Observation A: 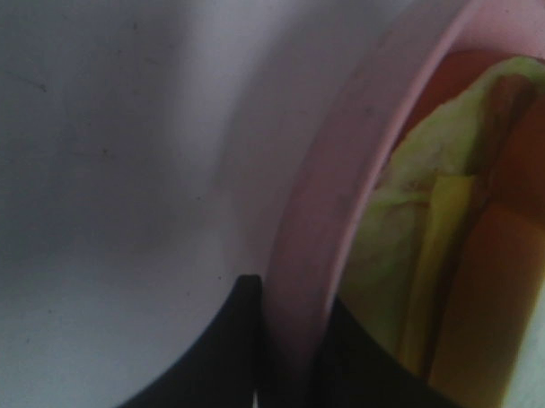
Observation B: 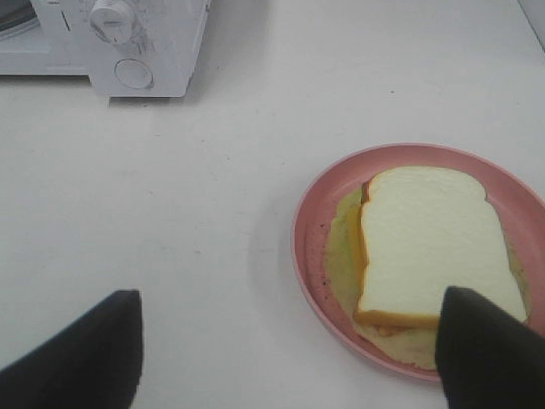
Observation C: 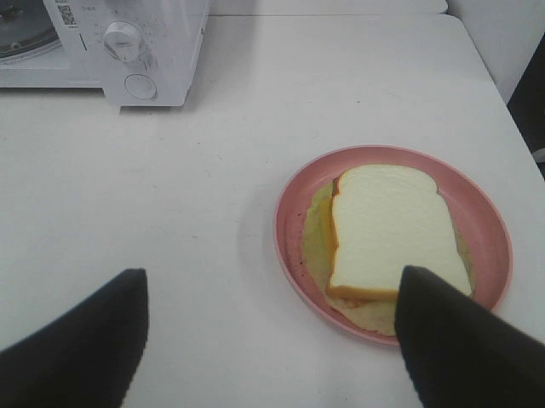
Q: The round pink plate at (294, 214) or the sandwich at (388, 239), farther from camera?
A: the round pink plate
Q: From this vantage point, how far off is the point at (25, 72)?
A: around 0.491 m
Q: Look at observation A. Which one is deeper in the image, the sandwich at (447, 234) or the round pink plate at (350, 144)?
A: the sandwich
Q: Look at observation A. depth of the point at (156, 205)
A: around 0.148 m
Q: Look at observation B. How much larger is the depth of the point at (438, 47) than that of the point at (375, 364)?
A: around 0.241 m
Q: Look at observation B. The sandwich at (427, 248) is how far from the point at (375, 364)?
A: around 0.088 m
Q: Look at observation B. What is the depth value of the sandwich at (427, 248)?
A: around 0.353 m
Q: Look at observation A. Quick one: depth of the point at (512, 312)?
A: around 0.103 m
